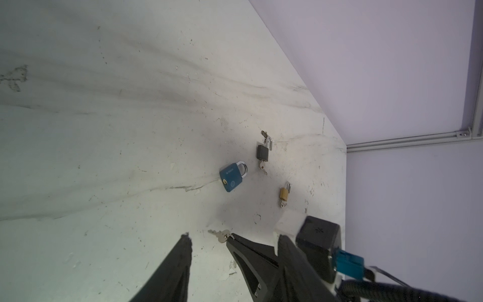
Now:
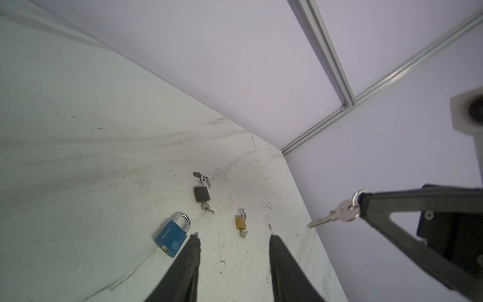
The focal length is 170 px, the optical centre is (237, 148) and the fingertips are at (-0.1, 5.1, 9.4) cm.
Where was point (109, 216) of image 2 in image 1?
[196, 136]
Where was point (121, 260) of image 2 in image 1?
[196, 174]
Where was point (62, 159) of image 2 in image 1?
[177, 76]
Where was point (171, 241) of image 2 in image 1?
[231, 180]
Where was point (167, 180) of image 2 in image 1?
[240, 127]
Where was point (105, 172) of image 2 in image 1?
[201, 100]
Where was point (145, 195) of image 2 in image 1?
[222, 133]
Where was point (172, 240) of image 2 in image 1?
[231, 179]
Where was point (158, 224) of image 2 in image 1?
[224, 161]
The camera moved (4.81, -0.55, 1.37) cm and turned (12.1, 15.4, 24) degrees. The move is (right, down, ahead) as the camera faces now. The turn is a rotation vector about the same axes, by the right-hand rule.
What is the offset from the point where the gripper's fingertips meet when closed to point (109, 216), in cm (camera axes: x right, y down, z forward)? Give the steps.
Match in image 1: (196, 136)
Lens distortion: small
Corrected for the turn = (196, 136) rotated by (-12.1, -15.4, -24) degrees = (149, 202)
Parallax in x = 149 − 109 = 40 px
Pixels from centre = 149 − 237 = -88 px
Depth = (focal length × move right − pixels from centre × move ahead) ÷ parallax = (170 × 4.81 − (-88) × 1.37) ÷ 40 = (817.7 − (-120.56)) ÷ 40 = 938.26 ÷ 40 = 23.5 cm
Right of the camera ≈ -17.6 cm
Down from the camera ≈ 8.7 cm
Offset = (right, down, depth) − fingertips = (-17.6, 8.7, 23.5) − (-0.1, 5.1, 9.4) = (-17.5, 3.6, 14.1) cm
Is that point where the fingertips would close? no
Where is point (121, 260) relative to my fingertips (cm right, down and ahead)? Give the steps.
Match in image 1: (196, 174)
Lens distortion: small
Corrected for the turn = (196, 174) rotated by (-12.1, -15.4, -24) degrees = (165, 245)
Parallax in x = 165 − 121 = 44 px
Pixels from centre = 165 − 237 = -72 px
Depth = (focal length × move right − pixels from centre × move ahead) ÷ parallax = (170 × 4.81 − (-72) × 1.37) ÷ 44 = (817.7 − (-98.64)) ÷ 44 = 916.34 ÷ 44 = 20.8 cm
Right of the camera ≈ -14.1 cm
Down from the camera ≈ 12.8 cm
Offset = (right, down, depth) − fingertips = (-14.1, 12.8, 20.8) − (-0.1, 5.1, 9.4) = (-14.0, 7.7, 11.4) cm
Is that point where the fingertips would close? no
